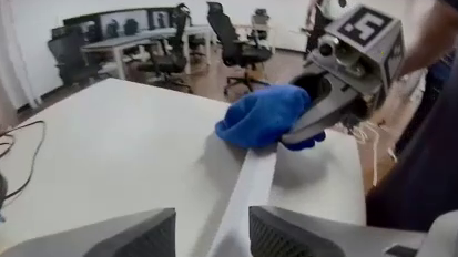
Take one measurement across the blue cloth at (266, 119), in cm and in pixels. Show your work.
True span ≈ 6.2 cm
Opposite edges: (245, 95), (282, 136)
Apparent span = √((282 - 245)² + (136 - 95)²) = 55 px
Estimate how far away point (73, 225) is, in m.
0.15
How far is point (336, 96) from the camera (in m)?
0.15
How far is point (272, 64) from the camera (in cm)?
324.7
